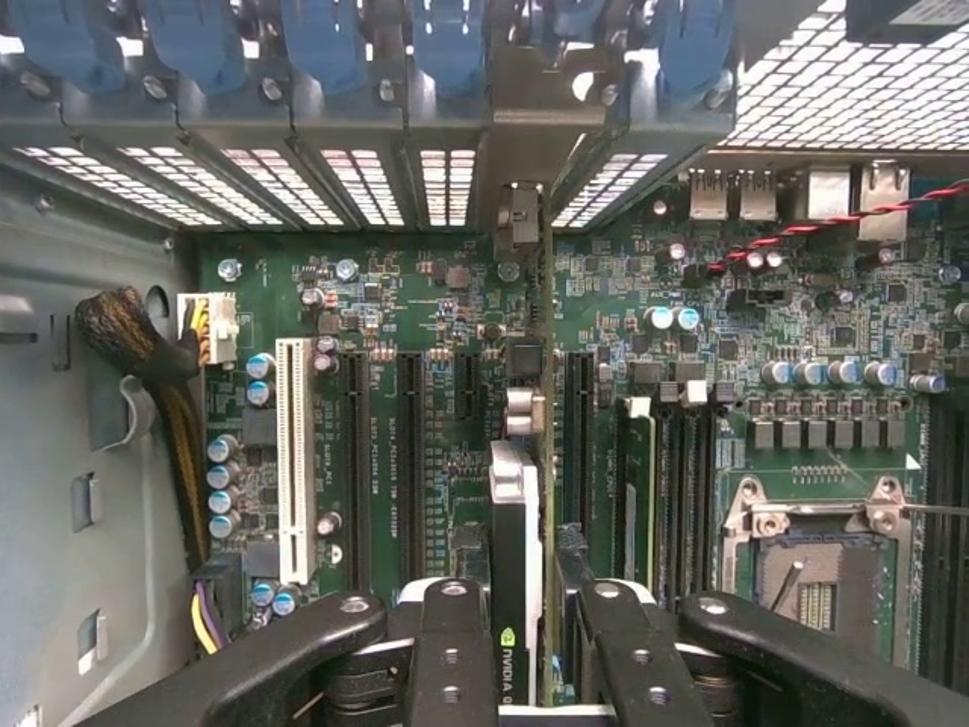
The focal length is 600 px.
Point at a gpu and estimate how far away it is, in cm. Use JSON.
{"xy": [515, 574], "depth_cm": 13.3}
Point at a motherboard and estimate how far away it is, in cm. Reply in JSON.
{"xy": [409, 455], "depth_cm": 21.9}
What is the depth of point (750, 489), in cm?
22.7
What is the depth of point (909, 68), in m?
0.122
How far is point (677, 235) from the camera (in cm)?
22.0
